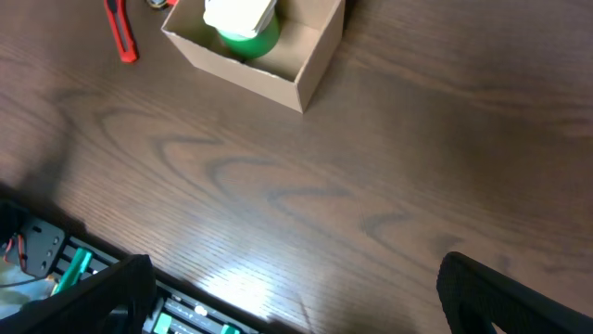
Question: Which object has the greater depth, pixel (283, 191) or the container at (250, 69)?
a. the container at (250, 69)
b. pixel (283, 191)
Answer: b.

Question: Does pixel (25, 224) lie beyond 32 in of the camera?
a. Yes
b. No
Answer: b.

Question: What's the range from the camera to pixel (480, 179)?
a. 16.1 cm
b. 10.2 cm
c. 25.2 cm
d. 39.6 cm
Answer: d.

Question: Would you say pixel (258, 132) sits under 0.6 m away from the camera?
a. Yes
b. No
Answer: a.

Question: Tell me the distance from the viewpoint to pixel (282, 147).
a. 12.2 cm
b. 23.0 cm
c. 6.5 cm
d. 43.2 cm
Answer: d.

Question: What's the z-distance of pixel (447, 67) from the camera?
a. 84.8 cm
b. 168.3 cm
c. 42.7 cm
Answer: c.

